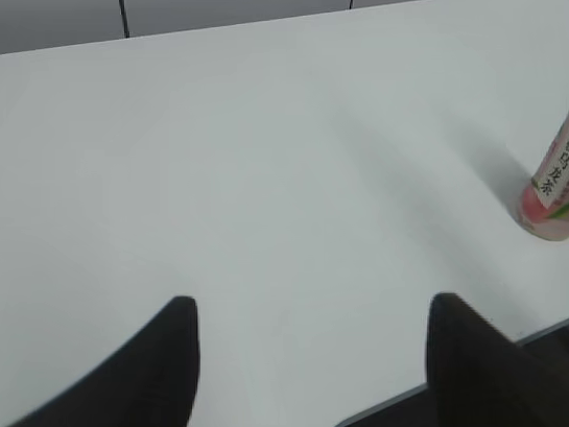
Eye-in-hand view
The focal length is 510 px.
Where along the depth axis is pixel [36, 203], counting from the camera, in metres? About 0.474 metres.
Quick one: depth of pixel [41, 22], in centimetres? About 68.2 centimetres.
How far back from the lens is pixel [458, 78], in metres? Looks like 0.677 metres.
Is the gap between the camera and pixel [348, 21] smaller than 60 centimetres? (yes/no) no
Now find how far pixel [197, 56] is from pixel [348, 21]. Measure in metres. roughly 0.249 metres
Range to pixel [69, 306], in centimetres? 40.6 centimetres or so.
